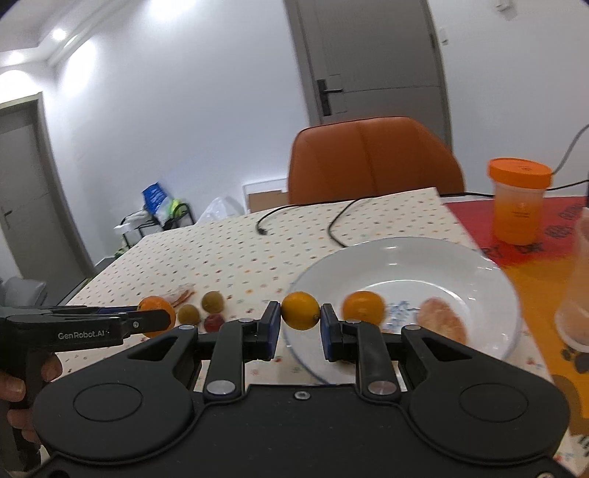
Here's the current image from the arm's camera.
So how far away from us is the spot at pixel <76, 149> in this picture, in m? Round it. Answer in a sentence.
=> In camera coordinates, the spot at pixel <76, 149> has a depth of 1.84 m.
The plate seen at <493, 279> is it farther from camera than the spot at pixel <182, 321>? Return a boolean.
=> false
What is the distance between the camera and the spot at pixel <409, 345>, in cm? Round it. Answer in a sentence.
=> The estimated depth of the spot at pixel <409, 345> from the camera is 8 cm.
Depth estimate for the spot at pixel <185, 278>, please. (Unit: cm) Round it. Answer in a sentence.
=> The spot at pixel <185, 278> has a depth from the camera of 40 cm.
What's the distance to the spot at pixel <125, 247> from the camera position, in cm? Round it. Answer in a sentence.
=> The distance between the lens and the spot at pixel <125, 247> is 204 cm.
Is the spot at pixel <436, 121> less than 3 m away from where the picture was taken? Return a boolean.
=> true
